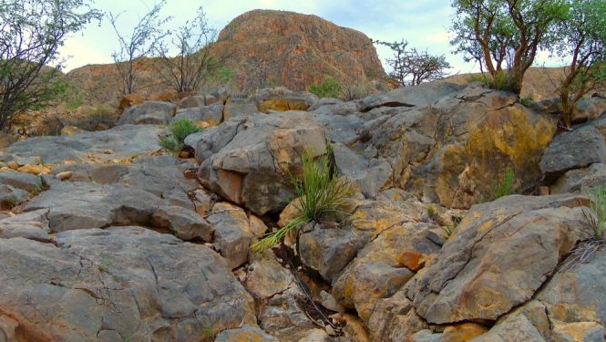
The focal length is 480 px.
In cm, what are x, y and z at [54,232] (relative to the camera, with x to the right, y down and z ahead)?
(-242, 59, 483)

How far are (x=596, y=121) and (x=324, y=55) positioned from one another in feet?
78.2

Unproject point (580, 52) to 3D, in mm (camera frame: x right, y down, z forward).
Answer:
(4991, -2134, 8376)

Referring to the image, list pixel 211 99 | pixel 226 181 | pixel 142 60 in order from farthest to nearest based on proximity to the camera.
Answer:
1. pixel 142 60
2. pixel 211 99
3. pixel 226 181

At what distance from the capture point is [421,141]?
7.61 m

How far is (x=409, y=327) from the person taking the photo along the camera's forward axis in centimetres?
416

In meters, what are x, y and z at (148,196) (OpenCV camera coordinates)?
(-1.88, 0.31, 6.01)

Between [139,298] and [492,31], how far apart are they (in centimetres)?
833

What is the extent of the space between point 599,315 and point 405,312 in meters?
1.56

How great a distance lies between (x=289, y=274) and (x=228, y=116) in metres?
6.47

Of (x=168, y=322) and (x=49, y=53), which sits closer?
(x=168, y=322)

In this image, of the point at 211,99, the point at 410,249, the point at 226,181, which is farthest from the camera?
the point at 211,99

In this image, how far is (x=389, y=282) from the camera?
15.7 feet

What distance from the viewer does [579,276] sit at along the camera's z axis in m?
3.65

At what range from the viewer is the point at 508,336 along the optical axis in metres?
3.41

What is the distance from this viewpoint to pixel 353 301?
4.89 m

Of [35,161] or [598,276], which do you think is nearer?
[598,276]

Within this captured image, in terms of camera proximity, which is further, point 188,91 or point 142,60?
point 142,60

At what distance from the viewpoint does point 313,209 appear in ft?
19.6

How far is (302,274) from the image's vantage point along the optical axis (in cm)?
564

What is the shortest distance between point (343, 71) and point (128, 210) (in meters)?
24.4

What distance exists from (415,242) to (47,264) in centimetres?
353

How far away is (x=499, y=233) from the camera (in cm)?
432
